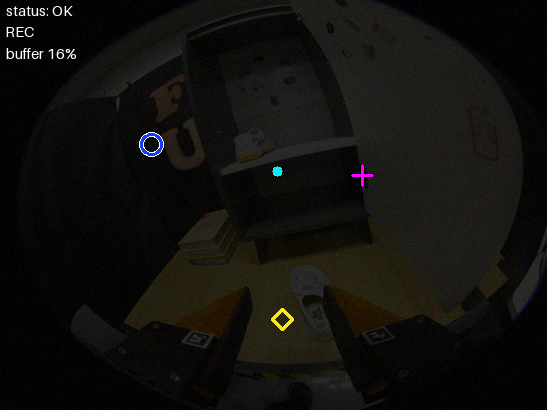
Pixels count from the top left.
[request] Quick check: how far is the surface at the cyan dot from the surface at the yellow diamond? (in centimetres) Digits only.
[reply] 53.1
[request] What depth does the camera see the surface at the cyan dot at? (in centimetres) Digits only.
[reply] 65.9
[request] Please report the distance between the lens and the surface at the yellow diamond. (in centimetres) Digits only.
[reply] 31.0
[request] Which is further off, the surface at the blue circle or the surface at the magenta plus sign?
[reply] surface at the blue circle
